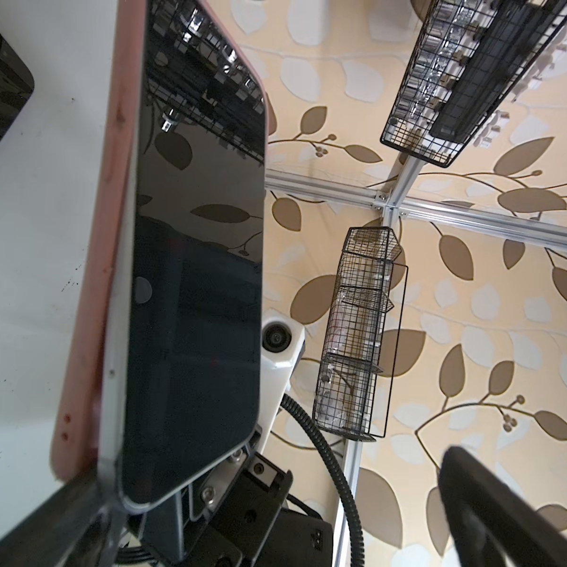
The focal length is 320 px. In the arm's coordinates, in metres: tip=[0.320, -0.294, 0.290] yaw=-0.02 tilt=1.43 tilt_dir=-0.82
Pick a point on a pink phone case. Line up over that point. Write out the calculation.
Pink phone case: pixel (74, 445)
Spot straight below the gripper: (186, 445)
Gap right in the picture: about -0.001 m
Gap up in the picture: about 0.021 m
Picture right, in the arm's axes = (cos(yaw), sin(yaw)) = (cos(-0.02), sin(-0.02)) = (1.000, -0.020)
Picture up, in the arm's axes = (-sin(yaw), cos(yaw)) = (0.020, 1.000)
Move = gap right * picture right + gap up * picture up = -0.001 * (1.000, -0.020) + 0.021 * (0.020, 1.000) = (-0.001, 0.021) m
Target = tip + move = (0.320, -0.294) + (-0.001, 0.021) = (0.319, -0.273) m
Distance to move = sqrt((-0.001)^2 + 0.021^2) = 0.021 m
Lined up already (within 0.02 m)? 0.021 >= 0.02, so no
